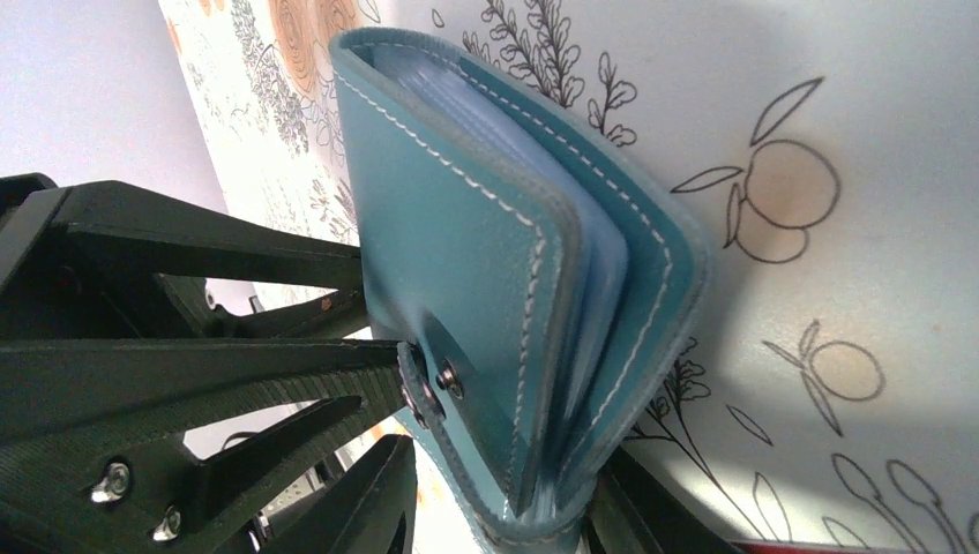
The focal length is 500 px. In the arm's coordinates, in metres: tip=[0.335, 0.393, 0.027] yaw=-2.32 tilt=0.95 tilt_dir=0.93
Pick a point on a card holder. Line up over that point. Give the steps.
Card holder: at (535, 256)
Spot straight below the gripper: (501, 457)
Offset right in the image ≈ 0.017 m
Offset up in the image ≈ 0.053 m
Image right, in the arm's axes = (cos(yaw), sin(yaw)) = (cos(-2.32), sin(-2.32)) = (-0.681, -0.732)
Image up, in the arm's axes = (-sin(yaw), cos(yaw)) = (0.732, -0.681)
Move = offset right * image right + offset up * image up = 0.017 * (-0.681, -0.732) + 0.053 * (0.732, -0.681) = (0.027, -0.049) m
Target = tip + move = (0.335, 0.393) + (0.027, -0.049) = (0.362, 0.344) m
Length of the move = sqrt(0.027^2 + (-0.049)^2) = 0.056 m
Already lined up (within 0.02 m)? 0.056 >= 0.02, so no
